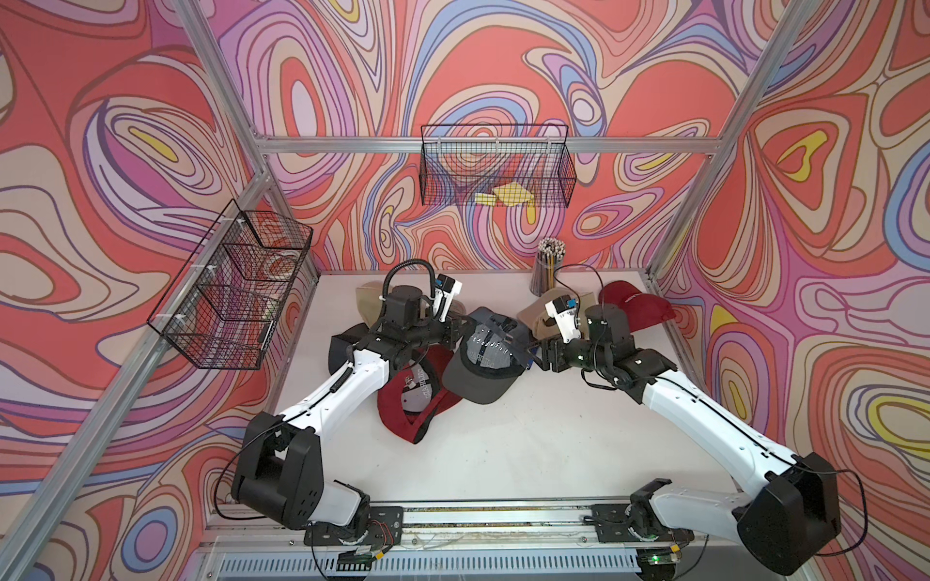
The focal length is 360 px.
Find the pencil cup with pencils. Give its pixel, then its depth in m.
(548, 261), 1.046 m
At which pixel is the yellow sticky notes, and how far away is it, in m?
(510, 193), 0.923 m
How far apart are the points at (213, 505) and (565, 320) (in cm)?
61.6
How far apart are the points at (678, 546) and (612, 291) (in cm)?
70.9
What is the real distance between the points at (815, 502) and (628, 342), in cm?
29.3
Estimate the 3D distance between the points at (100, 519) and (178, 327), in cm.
30.4
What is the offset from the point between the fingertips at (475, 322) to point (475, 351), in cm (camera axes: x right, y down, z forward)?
0.3, 8.3, 12.5
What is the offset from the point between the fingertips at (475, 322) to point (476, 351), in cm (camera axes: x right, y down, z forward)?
0.4, 8.3, 12.5
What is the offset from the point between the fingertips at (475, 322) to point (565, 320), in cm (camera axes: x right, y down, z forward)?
17.8, -0.8, -8.8
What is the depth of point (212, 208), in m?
0.77
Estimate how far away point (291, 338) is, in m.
1.12
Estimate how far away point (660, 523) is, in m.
0.64
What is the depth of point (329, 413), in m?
0.47
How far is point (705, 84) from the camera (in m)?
0.82
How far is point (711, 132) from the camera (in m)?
0.91
